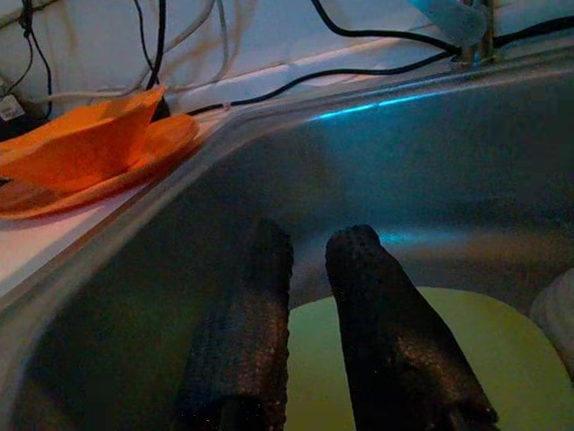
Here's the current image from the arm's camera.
Operator: Check whether point (245, 120) lies at a greater depth than point (56, 246). Yes or no?
Robot: Yes
Operator: between point (84, 21) and point (369, 192) which is further from camera
Robot: Point (84, 21)
Operator: What's the distance from my viewpoint to point (257, 118)? Report lengths in cm.
Robot: 41.6 centimeters
